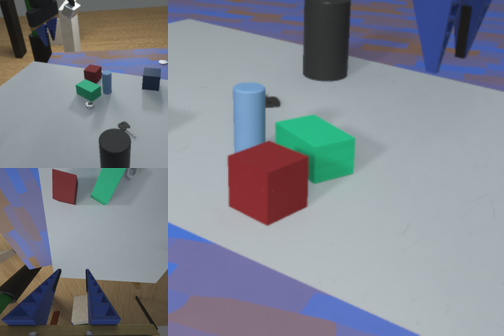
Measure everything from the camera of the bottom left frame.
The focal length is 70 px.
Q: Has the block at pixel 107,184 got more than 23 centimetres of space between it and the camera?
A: no
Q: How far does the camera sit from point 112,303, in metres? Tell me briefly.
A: Point 112,303 is at a depth of 2.009 metres.
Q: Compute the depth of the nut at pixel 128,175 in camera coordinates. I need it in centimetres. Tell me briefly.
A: The nut at pixel 128,175 lies at roughly 13.4 centimetres from the camera.
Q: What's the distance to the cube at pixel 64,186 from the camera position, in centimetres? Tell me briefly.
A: The cube at pixel 64,186 has a depth from the camera of 12.0 centimetres.
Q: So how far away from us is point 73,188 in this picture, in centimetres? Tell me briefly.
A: Point 73,188 sits 12.1 centimetres from the camera.
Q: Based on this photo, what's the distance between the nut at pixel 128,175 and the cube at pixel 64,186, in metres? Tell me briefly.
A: The nut at pixel 128,175 and the cube at pixel 64,186 are 0.119 metres apart.
